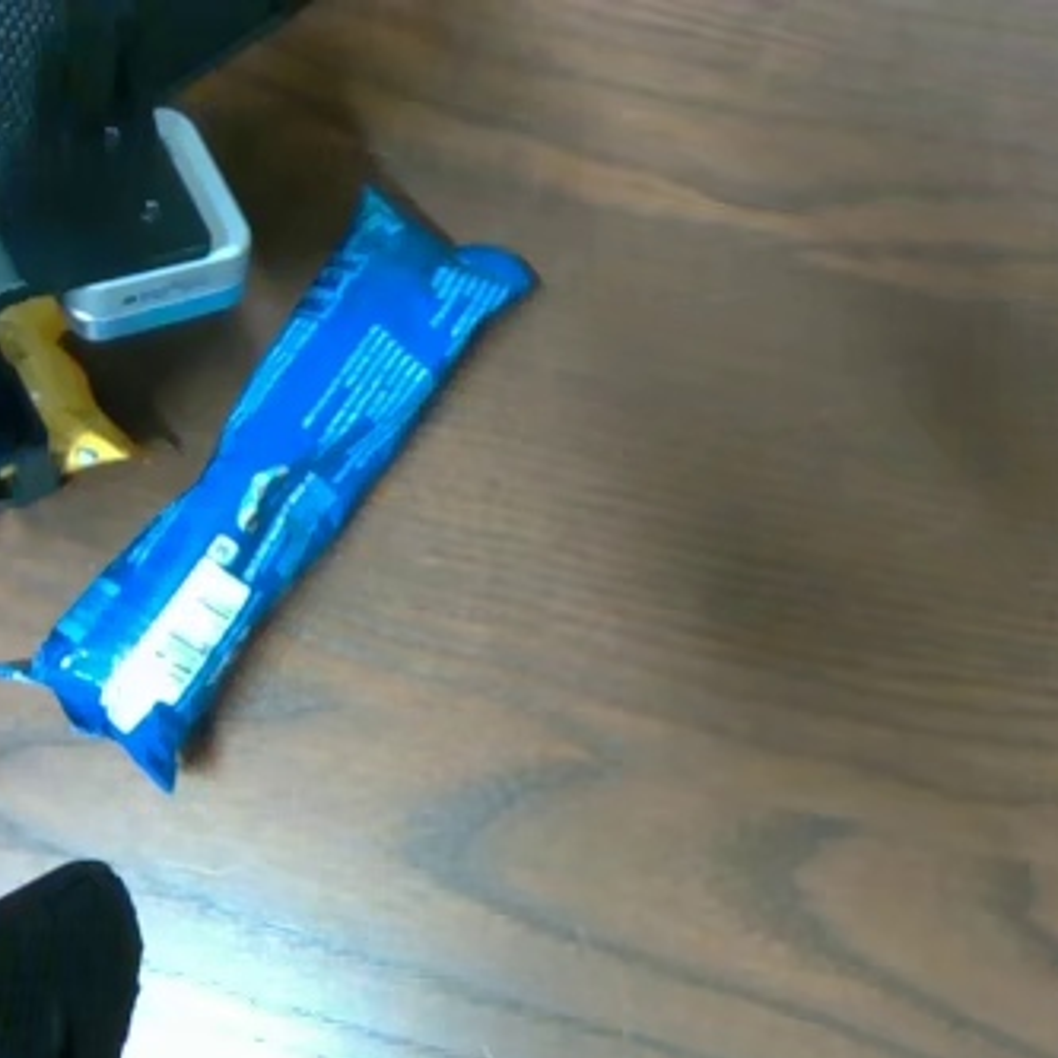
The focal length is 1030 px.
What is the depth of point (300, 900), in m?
0.29
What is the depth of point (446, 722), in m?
0.31
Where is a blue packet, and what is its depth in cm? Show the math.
Pixel: (131, 662)
Edges: (79, 729), (437, 235)
Size in pixels = √((437 − 79)² + (729 − 235)²) = 610 px
True size ≈ 16.8 cm
Distance from the camera = focal length × true size / size in pixels = 1030 × 16.8 / 610 = 28.4 cm
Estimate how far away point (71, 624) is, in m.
0.27
